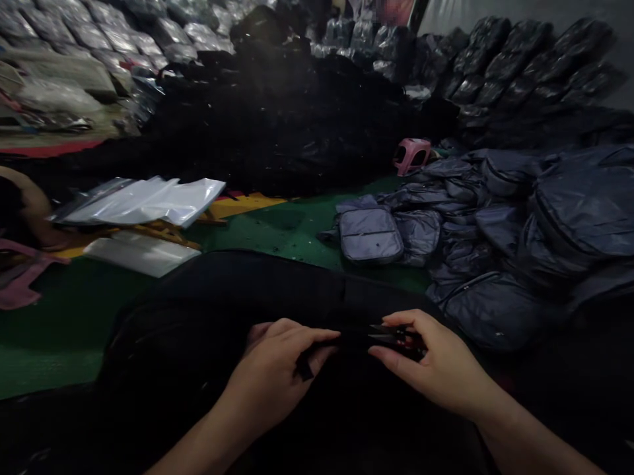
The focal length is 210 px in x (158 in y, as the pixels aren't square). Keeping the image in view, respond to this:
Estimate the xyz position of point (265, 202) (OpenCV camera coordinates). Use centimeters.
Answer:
(-37.9, -35.1, 169.7)

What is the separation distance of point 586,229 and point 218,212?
194.3 centimetres

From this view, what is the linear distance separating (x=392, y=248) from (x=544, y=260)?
0.638 metres

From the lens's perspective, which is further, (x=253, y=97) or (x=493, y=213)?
(x=253, y=97)

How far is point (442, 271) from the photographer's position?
1.076 metres

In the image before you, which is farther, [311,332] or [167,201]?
[167,201]

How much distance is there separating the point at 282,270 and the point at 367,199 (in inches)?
54.77

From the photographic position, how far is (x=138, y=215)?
1045mm

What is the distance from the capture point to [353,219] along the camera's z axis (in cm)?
129.5

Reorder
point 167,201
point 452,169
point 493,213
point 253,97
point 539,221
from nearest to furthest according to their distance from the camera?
point 539,221 → point 493,213 → point 167,201 → point 452,169 → point 253,97

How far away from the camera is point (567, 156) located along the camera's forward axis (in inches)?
28.84

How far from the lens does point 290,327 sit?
0.788 feet

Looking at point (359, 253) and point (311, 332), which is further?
point (359, 253)

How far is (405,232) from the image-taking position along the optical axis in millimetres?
1231

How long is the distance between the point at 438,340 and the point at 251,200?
1720mm

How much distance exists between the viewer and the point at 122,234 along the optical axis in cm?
132.3

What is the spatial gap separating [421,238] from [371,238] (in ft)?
0.944

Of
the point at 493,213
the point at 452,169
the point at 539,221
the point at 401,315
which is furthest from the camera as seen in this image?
the point at 452,169

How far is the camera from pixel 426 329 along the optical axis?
19.8 cm

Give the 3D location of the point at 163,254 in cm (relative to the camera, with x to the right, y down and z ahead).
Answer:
(-73.4, 11.0, 116.6)

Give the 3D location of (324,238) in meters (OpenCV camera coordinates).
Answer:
(0.055, 0.011, 1.324)

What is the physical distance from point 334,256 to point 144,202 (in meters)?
0.967

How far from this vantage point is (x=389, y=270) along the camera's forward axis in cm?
113.3
